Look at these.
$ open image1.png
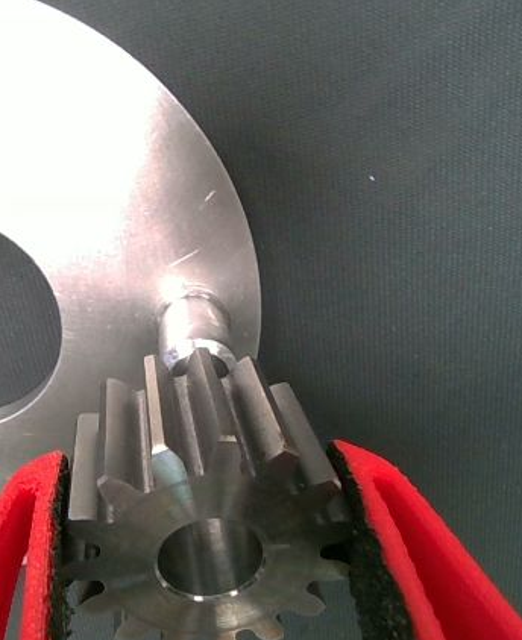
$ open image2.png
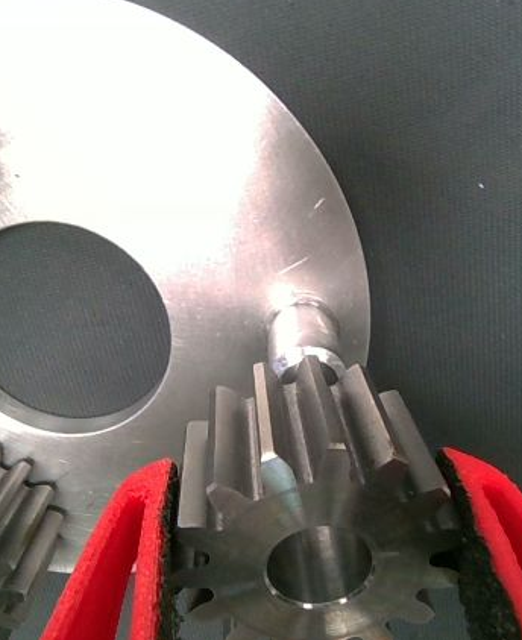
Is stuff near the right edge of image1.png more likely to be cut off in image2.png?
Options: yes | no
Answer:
yes
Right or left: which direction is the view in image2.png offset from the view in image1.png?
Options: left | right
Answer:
left
